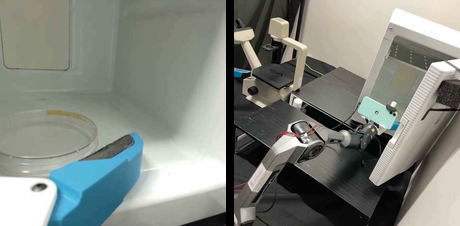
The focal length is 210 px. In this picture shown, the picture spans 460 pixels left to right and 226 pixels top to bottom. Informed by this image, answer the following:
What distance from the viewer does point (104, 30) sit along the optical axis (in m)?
0.33

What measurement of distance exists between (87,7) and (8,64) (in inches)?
5.68

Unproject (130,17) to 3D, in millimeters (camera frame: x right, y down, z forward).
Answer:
(25, -137, 305)

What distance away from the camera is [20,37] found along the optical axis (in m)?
0.30

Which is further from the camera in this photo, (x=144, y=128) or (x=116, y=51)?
(x=116, y=51)

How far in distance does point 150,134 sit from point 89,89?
165 mm

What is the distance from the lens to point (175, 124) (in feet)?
0.75

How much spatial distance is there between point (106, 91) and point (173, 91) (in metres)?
0.16

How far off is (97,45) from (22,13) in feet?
0.37

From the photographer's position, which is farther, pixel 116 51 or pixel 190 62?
pixel 116 51

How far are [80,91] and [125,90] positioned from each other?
0.08 m

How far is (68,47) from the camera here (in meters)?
0.32

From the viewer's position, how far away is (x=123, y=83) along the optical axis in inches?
13.30

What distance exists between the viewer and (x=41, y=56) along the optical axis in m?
0.32

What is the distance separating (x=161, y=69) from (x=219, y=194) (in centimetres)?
14.3

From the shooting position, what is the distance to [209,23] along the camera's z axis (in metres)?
0.18

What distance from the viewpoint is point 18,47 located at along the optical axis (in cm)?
30.6

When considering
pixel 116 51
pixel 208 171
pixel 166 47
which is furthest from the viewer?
pixel 116 51

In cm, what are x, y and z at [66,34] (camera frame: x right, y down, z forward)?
(-6.9, -11.8, 31.6)

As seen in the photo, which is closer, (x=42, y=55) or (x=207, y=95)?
(x=207, y=95)

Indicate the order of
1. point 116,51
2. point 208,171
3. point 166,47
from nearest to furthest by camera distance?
point 208,171 → point 166,47 → point 116,51

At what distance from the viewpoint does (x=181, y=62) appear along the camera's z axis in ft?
0.72

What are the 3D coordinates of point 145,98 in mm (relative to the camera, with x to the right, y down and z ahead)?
(43, -20, 285)
